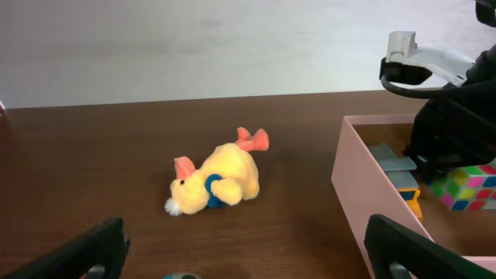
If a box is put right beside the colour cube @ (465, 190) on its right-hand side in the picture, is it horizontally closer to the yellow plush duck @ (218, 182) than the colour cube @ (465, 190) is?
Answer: no
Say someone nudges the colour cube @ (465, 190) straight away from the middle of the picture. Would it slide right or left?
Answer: right
